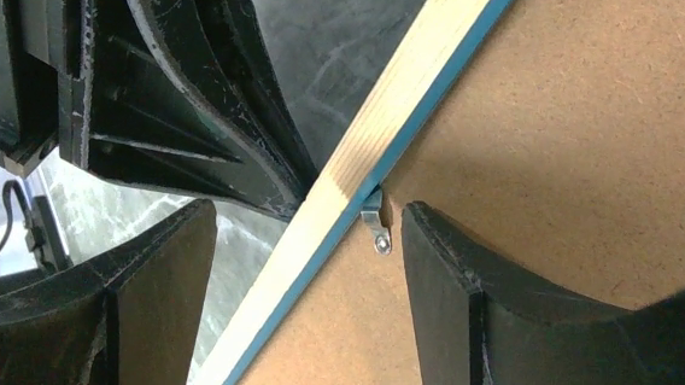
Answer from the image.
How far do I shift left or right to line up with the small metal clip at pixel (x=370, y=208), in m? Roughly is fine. 0.02m to the right
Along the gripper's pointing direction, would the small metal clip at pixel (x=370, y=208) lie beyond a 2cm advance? nope
